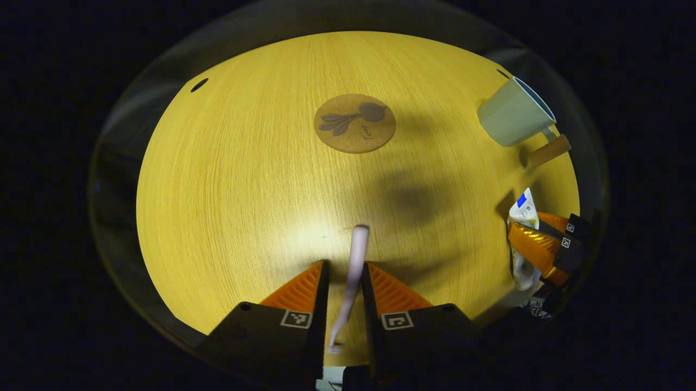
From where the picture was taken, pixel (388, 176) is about 162 millimeters away.
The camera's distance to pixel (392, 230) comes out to 156 millimeters.
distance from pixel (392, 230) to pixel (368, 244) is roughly 26 millimeters
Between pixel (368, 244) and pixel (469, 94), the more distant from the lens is pixel (469, 94).
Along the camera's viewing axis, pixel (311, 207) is 159 millimeters out.
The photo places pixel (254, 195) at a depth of 161 millimeters.
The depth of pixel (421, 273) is 151 millimeters.
